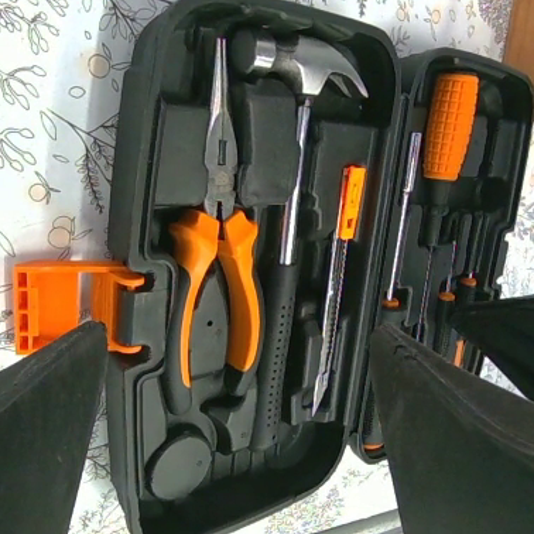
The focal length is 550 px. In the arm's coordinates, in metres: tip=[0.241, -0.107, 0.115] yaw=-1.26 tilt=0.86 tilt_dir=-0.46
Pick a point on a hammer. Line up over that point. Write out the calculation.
Hammer: pixel (304, 61)
Going straight down, the gripper lands at: (79, 248)
Error right in the picture ≈ 0.098 m
Error up in the picture ≈ 0.076 m
Picture right, in the arm's axes = (cos(yaw), sin(yaw)) = (cos(-1.26), sin(-1.26)) = (0.306, -0.952)
Picture up, in the arm's axes = (-sin(yaw), cos(yaw)) = (0.952, 0.306)
Move = error right * picture right + error up * picture up = 0.098 * (0.306, -0.952) + 0.076 * (0.952, 0.306) = (0.102, -0.070) m
Target = tip + move = (0.241, -0.107) + (0.102, -0.070) = (0.343, -0.177) m
Length of the move = sqrt(0.102^2 + (-0.070)^2) = 0.124 m
Lined up before the move (within 0.02 m)? 0.124 >= 0.02, so no
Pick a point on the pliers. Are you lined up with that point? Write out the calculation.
Pliers: pixel (215, 230)
Going straight down, the gripper lands at: (79, 248)
Error right in the picture ≈ 0.050 m
Error up in the picture ≈ 0.006 m
Picture right, in the arm's axes = (cos(yaw), sin(yaw)) = (cos(-1.26), sin(-1.26)) = (0.306, -0.952)
Picture up, in the arm's axes = (-sin(yaw), cos(yaw)) = (0.952, 0.306)
Move = error right * picture right + error up * picture up = 0.050 * (0.306, -0.952) + 0.006 * (0.952, 0.306) = (0.021, -0.046) m
Target = tip + move = (0.241, -0.107) + (0.021, -0.046) = (0.262, -0.153) m
Length of the move = sqrt(0.021^2 + (-0.046)^2) = 0.051 m
Lined up (within 0.02 m)? 0.051 >= 0.02, so no
